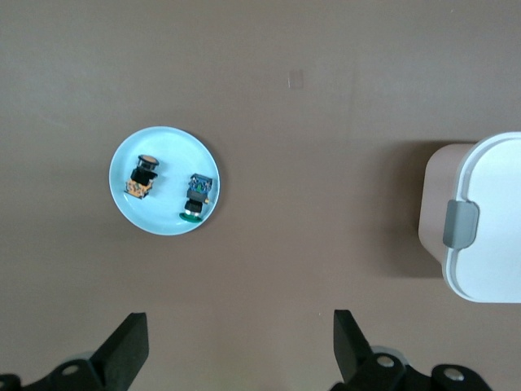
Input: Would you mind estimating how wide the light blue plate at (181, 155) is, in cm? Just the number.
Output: 18.5
